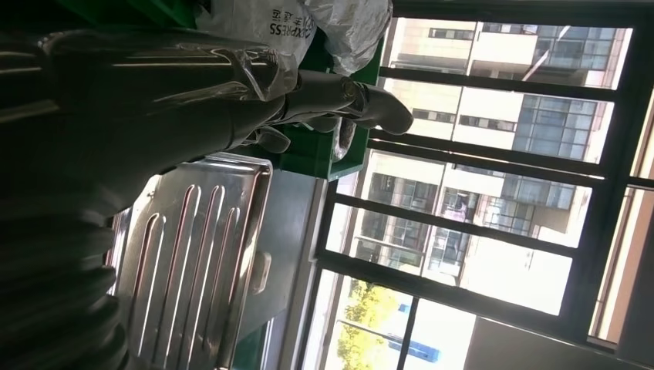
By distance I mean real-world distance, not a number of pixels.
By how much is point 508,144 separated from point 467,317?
1109 millimetres

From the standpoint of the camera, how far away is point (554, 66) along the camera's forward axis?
200.2 centimetres

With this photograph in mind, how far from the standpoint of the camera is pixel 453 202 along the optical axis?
208.9 centimetres

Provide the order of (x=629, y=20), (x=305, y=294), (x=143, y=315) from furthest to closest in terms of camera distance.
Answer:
(x=305, y=294) → (x=629, y=20) → (x=143, y=315)

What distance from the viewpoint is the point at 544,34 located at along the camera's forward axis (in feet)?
6.71

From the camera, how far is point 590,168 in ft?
5.98

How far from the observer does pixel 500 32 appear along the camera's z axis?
7.031ft

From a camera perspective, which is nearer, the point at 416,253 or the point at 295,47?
the point at 295,47

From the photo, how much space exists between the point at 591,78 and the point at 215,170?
7.772 ft

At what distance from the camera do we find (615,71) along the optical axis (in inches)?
74.11

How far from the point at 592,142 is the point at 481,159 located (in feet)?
1.90

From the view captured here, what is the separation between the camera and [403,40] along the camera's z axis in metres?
2.37

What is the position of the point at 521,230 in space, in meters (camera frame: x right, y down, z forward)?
(1.141, 0.280, 1.943)

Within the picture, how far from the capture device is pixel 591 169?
5.967ft

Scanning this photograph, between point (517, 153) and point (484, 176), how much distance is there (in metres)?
0.23

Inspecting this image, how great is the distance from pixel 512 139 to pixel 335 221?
1.24 meters

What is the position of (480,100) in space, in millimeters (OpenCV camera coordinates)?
(972, -520, 2100)

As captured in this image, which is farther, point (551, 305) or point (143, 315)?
point (551, 305)

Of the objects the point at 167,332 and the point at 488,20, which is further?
the point at 488,20

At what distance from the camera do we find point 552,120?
6.365 feet

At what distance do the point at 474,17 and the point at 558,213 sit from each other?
131.7 cm

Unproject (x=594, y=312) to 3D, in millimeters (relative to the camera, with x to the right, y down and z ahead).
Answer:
(1432, 699, 1768)

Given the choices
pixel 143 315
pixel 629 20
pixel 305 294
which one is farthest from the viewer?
pixel 305 294
